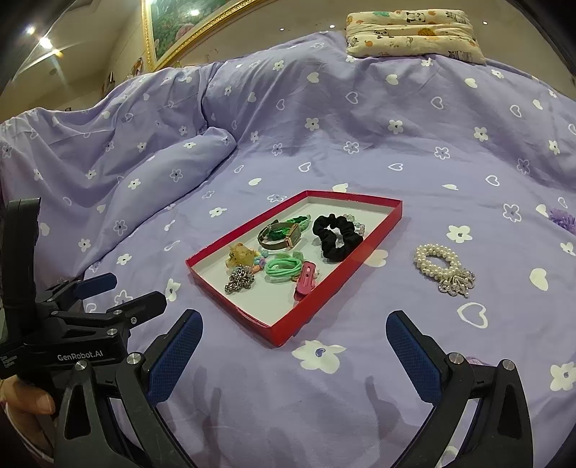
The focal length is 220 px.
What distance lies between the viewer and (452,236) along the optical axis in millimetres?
255

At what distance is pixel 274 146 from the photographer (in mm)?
655

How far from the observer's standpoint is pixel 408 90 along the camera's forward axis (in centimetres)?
42.9

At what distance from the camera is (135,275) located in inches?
13.62

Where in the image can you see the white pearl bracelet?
(437, 260)

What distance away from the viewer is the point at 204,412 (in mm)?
125

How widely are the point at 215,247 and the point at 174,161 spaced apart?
1.544ft

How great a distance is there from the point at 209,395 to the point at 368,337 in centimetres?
14.0

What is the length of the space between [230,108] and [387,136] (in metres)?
0.587

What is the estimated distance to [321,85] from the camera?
1.675 feet

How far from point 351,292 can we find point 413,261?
9.2 cm

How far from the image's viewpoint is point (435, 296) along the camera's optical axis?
188mm

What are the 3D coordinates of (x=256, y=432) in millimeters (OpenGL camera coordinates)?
(-24, -124, -107)

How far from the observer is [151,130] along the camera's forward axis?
64.8cm

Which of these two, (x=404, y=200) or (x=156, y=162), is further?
(x=156, y=162)

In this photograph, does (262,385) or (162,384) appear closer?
(162,384)

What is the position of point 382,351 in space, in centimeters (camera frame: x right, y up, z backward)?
(7.1, -8.3, -15.2)

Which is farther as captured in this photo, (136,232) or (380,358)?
(136,232)
